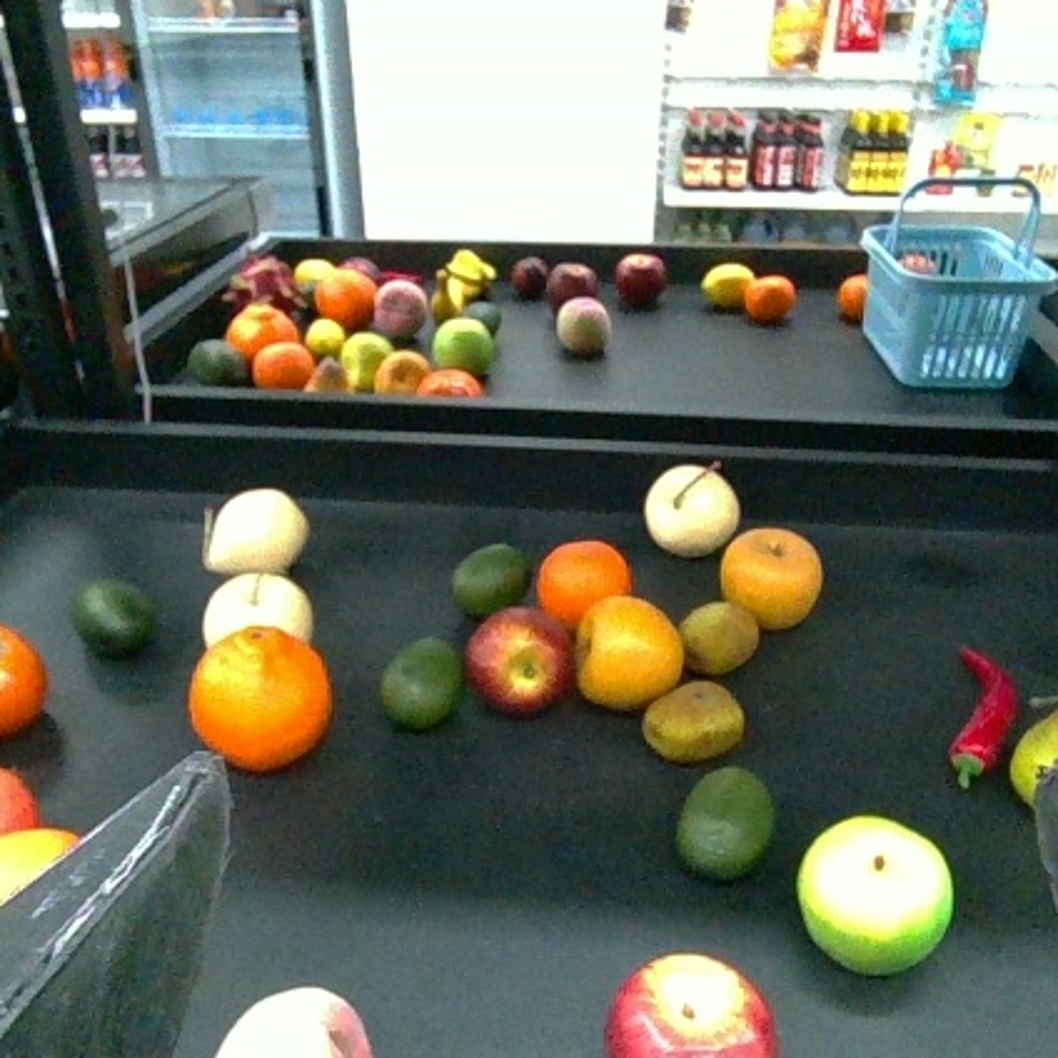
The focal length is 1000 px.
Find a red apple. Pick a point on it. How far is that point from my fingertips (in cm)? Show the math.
Where the fingertips would meet: at (623, 795), depth ~ 10.0 cm
Red apple: at (694, 1046), depth ~ 44.9 cm
Forward = object depth - fingertip depth = 44.9 - 10.0 = 34.9 cm
Right of the fingertips ~ 6.0 cm
Down from the fingertips ~ 19.3 cm
Total distance = sqrt(forward**2 + right**2 + down**2) = sqrt(34.9**2 + 6.0**2 + 19.3**2) = 40.3 cm
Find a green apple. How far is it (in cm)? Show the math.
Position in the image: (874, 894)
Edges: (819, 949), (929, 840)
Apparent span = sqrt((929 - 819)**2 + (949 - 840)**2) = 155 px
Actual span ~ 8.7 cm
Distance = focal length * actual span / apparent span = 1000 * 8.7 / 155 = 56.1 cm
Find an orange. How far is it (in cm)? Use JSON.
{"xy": [265, 699], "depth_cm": 65.9}
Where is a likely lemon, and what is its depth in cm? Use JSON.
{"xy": [729, 285], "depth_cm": 180.5}
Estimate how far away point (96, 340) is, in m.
1.067
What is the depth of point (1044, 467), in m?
0.995
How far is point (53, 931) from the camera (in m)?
0.071
